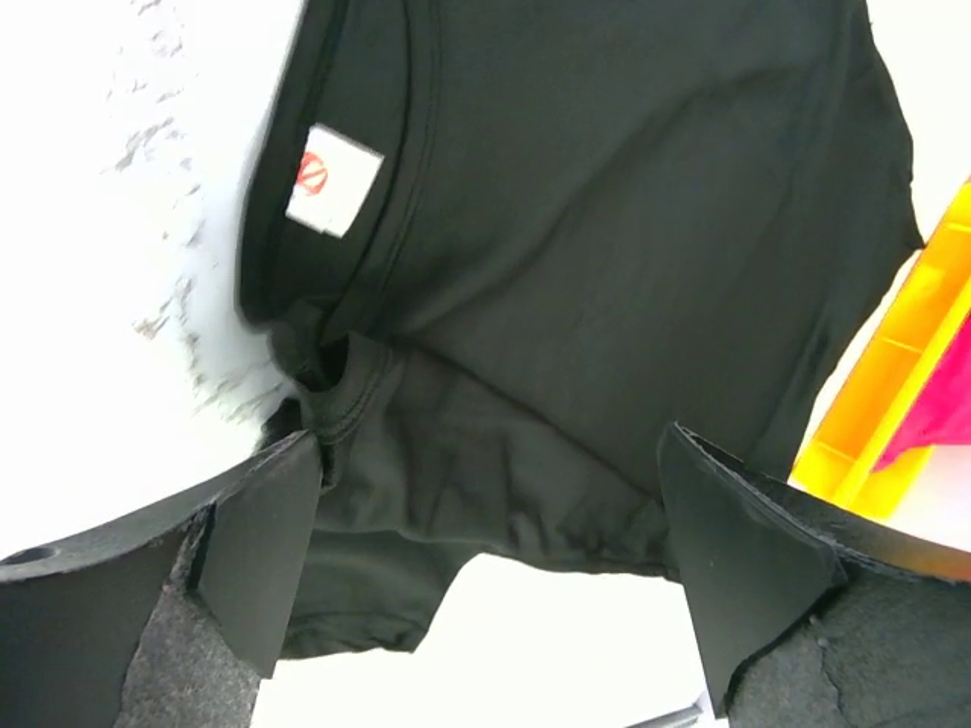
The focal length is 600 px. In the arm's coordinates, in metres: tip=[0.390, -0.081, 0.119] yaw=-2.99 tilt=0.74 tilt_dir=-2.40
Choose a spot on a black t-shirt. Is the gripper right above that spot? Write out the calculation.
Black t-shirt: at (634, 219)
Where the gripper would land: (325, 315)
Gap right in the picture ≈ 0.174 m
Gap up in the picture ≈ 0.007 m
Picture right, in the arm's axes = (cos(yaw), sin(yaw)) = (cos(-2.99), sin(-2.99)) = (-0.989, -0.151)
Picture up, in the arm's axes = (-sin(yaw), cos(yaw)) = (0.151, -0.989)
Move = gap right × picture right + gap up × picture up = 0.174 × (-0.989, -0.151) + 0.007 × (0.151, -0.989) = (-0.171, -0.033) m
Target = tip + move = (0.390, -0.081) + (-0.171, -0.033) = (0.219, -0.114) m
Distance to move = √((-0.171)² + (-0.033)²) = 0.174 m
Lined up (within 0.02 m)? 0.174 ≥ 0.02, so no
